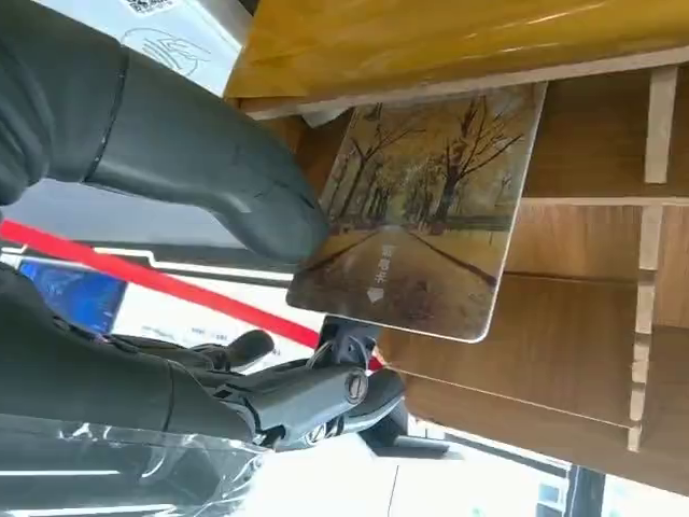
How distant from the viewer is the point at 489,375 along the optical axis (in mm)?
215

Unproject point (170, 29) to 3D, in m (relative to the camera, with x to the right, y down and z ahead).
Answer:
(-0.061, -0.081, 0.161)

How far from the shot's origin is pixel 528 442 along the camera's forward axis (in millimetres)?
214

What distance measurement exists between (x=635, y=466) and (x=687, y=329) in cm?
5.9

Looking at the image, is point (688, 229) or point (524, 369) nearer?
point (688, 229)

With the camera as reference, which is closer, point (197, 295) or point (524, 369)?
point (524, 369)

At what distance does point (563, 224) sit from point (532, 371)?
67 mm

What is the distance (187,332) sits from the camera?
4.252 m

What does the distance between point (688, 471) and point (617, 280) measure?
7.5 centimetres

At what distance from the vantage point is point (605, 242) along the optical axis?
177 mm

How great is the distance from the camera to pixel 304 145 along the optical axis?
0.157 m

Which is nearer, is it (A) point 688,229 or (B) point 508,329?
(A) point 688,229

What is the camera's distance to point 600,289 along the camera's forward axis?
200 millimetres

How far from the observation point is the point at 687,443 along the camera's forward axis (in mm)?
181

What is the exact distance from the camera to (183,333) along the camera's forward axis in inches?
168.41

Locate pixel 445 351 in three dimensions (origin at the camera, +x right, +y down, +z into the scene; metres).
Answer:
(0.048, 0.044, 0.224)

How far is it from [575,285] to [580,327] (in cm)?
1.9
